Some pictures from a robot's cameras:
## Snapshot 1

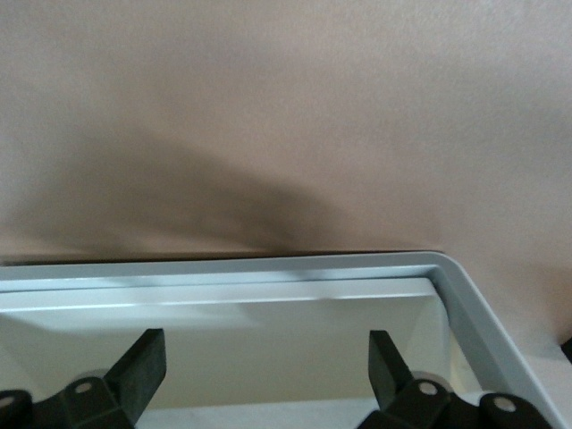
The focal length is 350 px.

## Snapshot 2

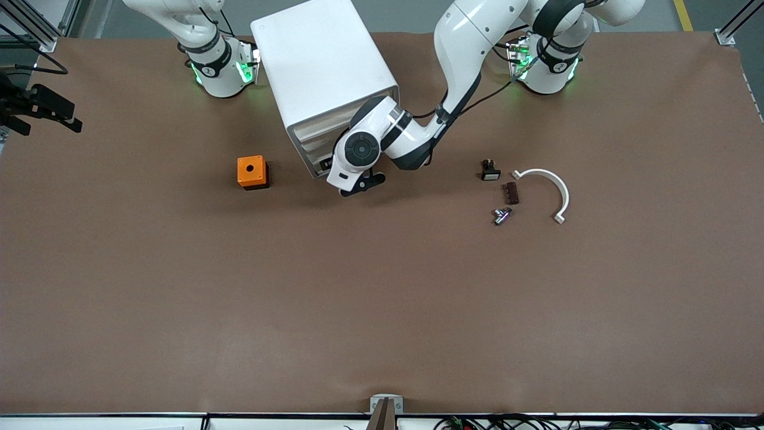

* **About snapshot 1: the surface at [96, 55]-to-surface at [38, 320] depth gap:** 49 mm
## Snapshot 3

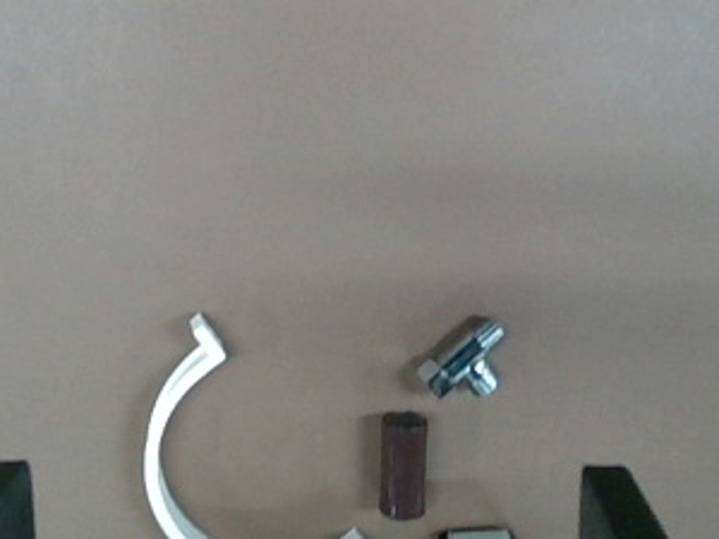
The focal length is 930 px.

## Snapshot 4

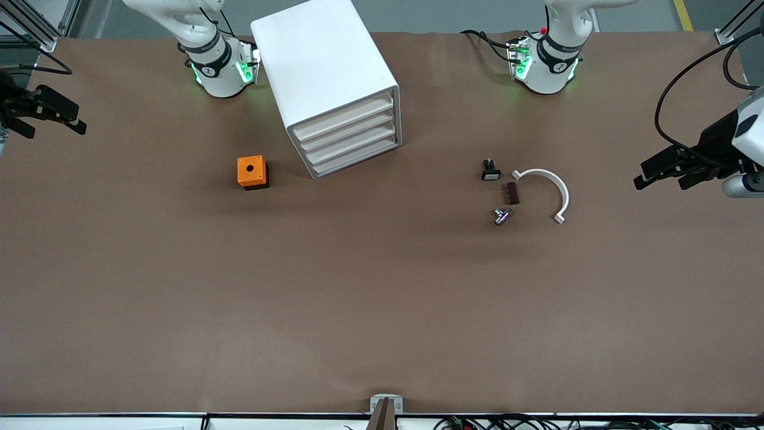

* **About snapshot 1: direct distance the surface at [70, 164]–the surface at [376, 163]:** 145 mm
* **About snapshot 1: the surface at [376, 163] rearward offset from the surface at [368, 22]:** 36 mm
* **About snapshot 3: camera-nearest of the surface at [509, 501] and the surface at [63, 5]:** The surface at [63, 5]
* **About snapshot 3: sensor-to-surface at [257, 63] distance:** 550 mm
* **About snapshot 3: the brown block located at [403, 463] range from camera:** 589 mm
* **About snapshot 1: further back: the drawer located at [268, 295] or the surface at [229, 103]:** The drawer located at [268, 295]
